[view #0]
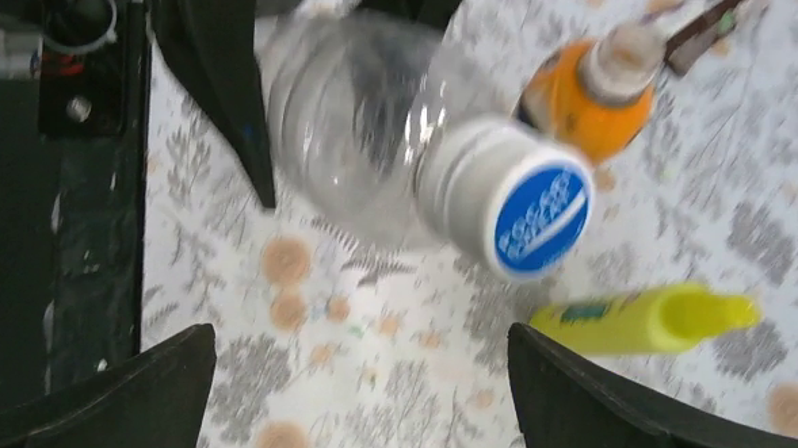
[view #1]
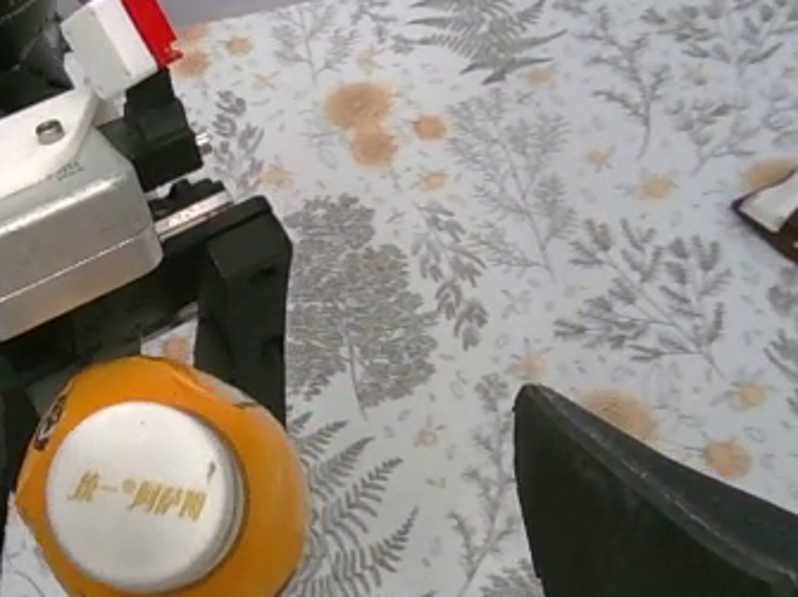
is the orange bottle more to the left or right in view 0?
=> right
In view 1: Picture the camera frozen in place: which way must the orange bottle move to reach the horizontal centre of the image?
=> right
